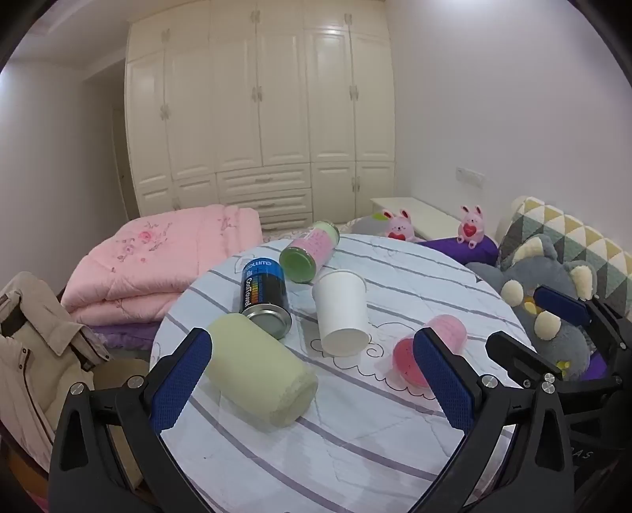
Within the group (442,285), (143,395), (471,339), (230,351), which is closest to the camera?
(143,395)

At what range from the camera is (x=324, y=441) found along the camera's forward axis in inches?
6.75

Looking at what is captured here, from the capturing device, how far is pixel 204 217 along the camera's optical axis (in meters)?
1.309

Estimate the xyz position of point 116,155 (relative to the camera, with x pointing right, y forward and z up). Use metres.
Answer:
(-2.809, 2.447, 1.507)

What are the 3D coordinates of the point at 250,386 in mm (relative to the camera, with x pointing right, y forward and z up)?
(-49, 173, -103)

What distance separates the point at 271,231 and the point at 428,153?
1.459m

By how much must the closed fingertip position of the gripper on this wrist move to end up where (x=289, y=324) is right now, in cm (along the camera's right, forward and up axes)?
(-2.5, 15.4, -4.3)

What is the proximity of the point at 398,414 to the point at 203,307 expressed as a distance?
12.06 inches

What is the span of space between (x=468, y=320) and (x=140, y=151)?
2348 mm

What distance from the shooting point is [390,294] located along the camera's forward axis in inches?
14.25

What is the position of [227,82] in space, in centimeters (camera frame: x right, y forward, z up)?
(-65.9, 147.7, 140.7)

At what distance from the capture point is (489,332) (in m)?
0.259

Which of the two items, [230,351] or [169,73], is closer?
[230,351]

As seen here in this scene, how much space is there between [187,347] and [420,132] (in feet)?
6.531

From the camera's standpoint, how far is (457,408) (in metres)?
0.061

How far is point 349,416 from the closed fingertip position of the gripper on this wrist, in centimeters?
13.5

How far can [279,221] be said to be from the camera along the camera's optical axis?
83.02 inches

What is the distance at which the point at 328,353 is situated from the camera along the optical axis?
0.270 metres

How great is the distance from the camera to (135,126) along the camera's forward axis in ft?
4.749

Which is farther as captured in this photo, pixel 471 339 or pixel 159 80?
pixel 159 80

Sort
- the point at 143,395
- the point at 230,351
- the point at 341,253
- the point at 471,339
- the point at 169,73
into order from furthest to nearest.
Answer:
the point at 169,73 > the point at 341,253 > the point at 471,339 > the point at 230,351 > the point at 143,395

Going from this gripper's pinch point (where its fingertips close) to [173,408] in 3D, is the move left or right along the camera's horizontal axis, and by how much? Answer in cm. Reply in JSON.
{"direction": "left", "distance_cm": 4.9}

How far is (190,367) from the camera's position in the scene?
84 millimetres

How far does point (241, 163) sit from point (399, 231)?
1540 mm

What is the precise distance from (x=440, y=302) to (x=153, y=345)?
42.9 cm

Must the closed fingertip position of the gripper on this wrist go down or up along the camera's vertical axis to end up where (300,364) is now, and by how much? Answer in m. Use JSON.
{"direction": "down", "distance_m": 0.055}
